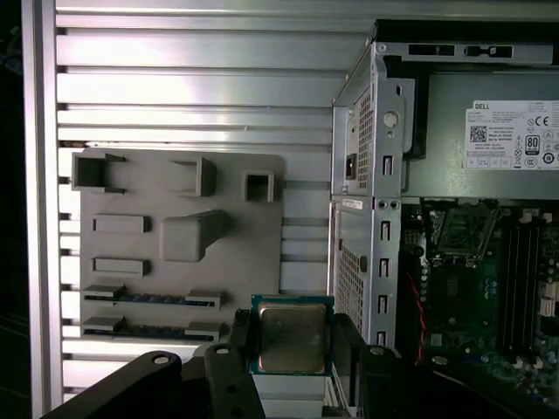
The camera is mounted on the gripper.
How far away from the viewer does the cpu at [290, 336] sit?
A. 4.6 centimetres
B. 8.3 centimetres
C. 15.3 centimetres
C
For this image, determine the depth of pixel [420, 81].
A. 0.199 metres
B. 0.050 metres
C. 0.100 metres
A
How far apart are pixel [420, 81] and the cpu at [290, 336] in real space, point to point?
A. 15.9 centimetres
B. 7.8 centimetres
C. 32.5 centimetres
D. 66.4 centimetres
A
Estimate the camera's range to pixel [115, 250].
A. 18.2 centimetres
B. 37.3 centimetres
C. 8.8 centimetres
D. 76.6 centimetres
B
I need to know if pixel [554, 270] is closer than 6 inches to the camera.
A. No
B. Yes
A
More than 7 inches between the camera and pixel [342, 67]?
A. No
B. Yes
B
